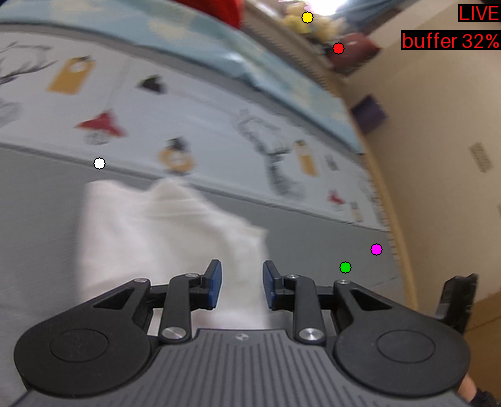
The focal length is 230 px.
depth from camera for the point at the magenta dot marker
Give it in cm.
69.4
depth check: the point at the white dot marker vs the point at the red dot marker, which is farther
point at the red dot marker
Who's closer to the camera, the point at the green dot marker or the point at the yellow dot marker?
point at the green dot marker
